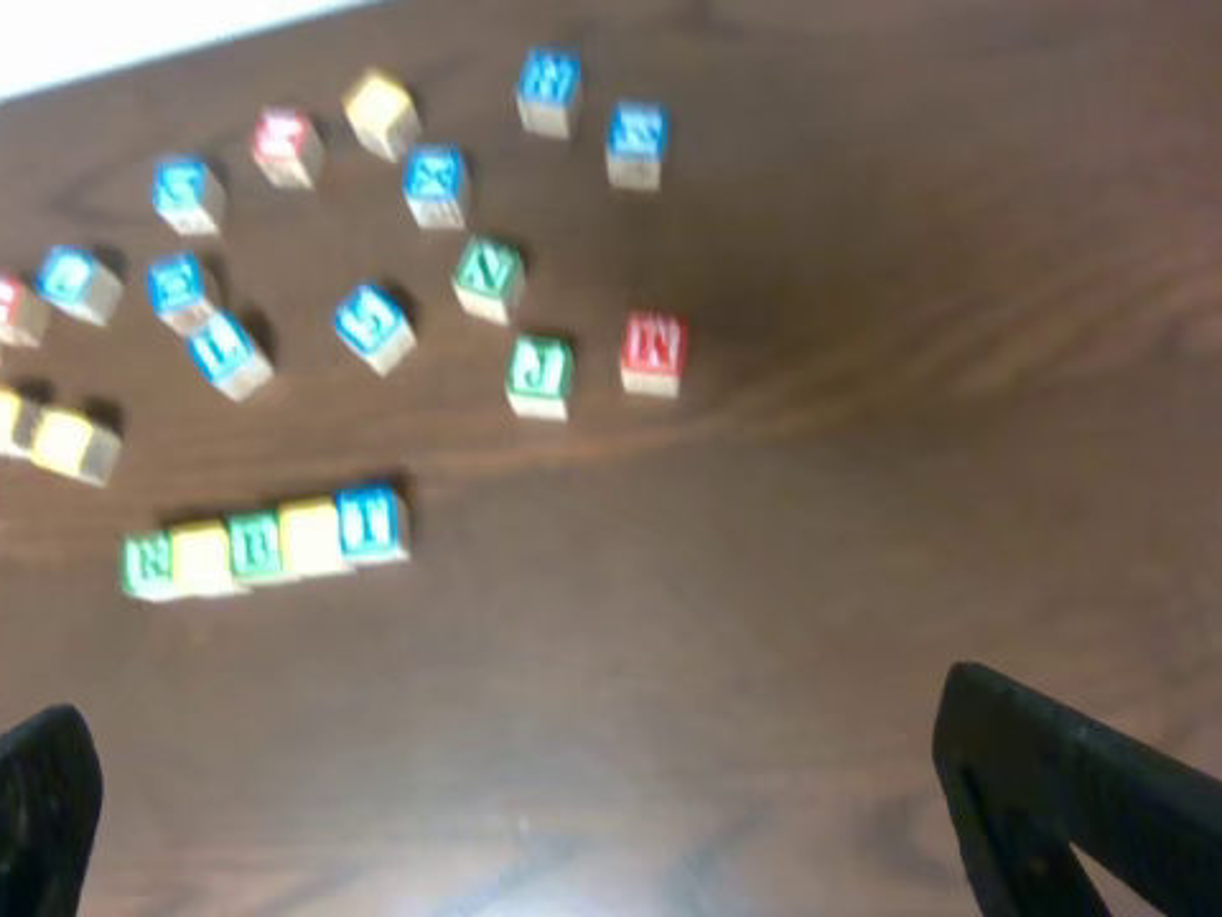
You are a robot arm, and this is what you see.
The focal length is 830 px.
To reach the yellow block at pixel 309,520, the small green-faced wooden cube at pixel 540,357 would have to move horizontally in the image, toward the left.
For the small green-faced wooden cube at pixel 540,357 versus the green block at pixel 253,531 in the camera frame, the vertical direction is up.
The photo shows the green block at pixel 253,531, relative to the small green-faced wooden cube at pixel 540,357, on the left.
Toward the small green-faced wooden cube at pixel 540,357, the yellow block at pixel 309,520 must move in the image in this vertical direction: up.
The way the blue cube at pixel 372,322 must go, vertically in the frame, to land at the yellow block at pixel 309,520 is down.
